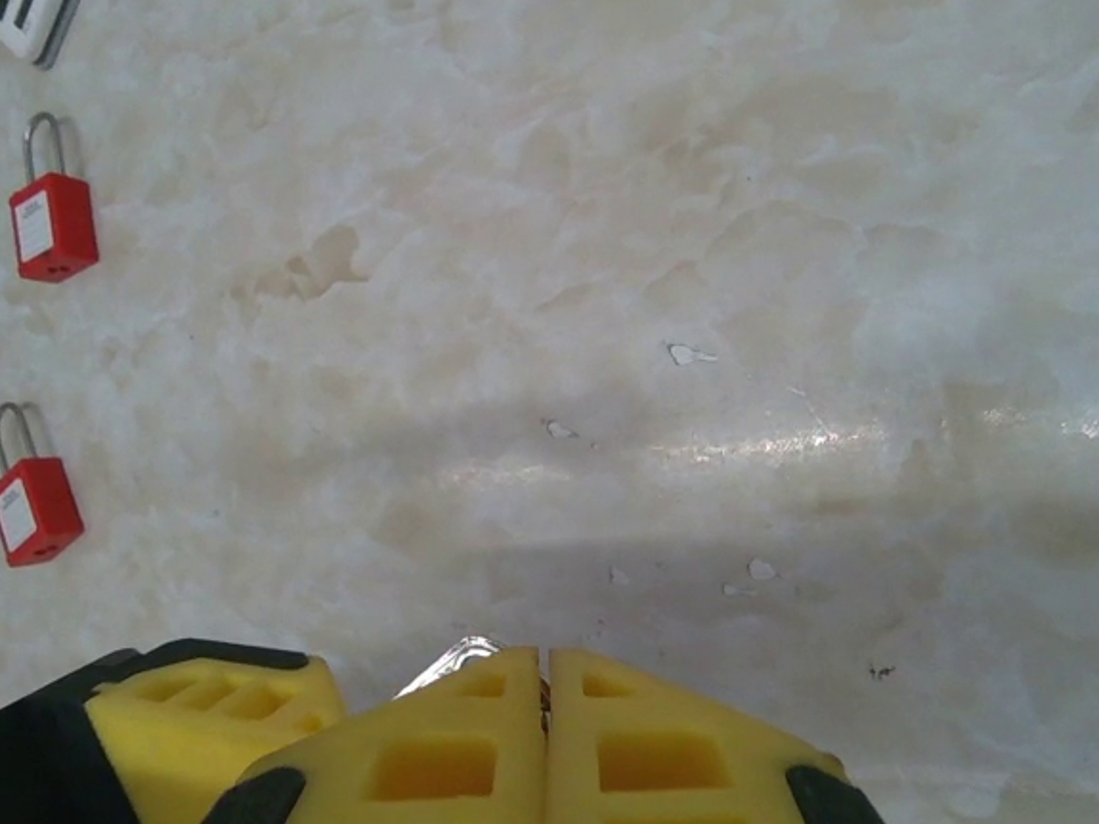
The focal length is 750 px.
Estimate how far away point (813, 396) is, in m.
0.229
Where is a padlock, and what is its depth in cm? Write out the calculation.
Location: (50, 209)
Endpoints: (9, 202), (89, 192)
Apparent size = √((89 − 9)² + (202 − 192)²) = 81 px
Physical size ≈ 4.1 cm
Distance = focal length × physical size ÷ apparent size = 750 × 4.1 ÷ 81 = 38.0 cm
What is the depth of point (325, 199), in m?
0.318
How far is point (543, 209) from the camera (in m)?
0.271
